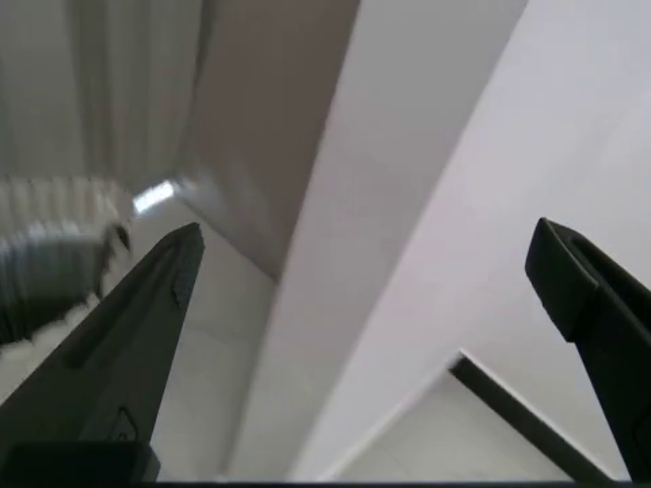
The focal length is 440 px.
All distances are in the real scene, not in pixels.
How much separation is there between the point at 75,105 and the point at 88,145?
0.428 feet

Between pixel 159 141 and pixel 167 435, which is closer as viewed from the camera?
pixel 167 435

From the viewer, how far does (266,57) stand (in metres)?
1.263

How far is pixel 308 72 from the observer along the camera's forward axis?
1.203 metres

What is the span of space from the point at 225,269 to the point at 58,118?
61.5 centimetres

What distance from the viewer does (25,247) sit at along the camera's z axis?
86.8 cm

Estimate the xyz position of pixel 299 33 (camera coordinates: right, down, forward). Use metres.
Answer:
(-0.074, -0.571, 1.180)

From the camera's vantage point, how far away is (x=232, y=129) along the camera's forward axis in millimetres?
1421

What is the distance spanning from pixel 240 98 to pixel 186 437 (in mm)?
967

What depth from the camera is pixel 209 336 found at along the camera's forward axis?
122.0 centimetres

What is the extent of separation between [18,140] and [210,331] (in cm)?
68.6

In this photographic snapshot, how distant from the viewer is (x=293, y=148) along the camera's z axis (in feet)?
4.319

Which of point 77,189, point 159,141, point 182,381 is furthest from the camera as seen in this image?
point 159,141

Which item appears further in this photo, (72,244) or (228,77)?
(228,77)

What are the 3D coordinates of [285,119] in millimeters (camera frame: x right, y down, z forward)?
(-121, -368, 1299)

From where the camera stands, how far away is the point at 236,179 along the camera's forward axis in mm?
1488

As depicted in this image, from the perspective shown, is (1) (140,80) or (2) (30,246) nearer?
(2) (30,246)

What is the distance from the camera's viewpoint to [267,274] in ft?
5.013

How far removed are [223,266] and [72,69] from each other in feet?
2.202

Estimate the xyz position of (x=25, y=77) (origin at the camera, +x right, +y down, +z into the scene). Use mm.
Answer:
(-703, -389, 1018)

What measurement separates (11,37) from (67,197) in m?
0.418

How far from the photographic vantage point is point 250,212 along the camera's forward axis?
1501 millimetres

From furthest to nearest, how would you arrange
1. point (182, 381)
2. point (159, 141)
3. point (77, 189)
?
point (159, 141) > point (182, 381) > point (77, 189)
